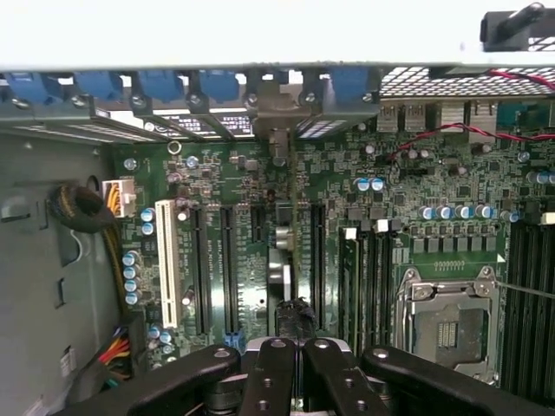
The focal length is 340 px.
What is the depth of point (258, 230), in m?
0.234
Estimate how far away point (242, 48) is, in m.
0.079
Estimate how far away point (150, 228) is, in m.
0.227
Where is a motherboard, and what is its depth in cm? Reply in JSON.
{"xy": [403, 242], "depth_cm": 24.0}
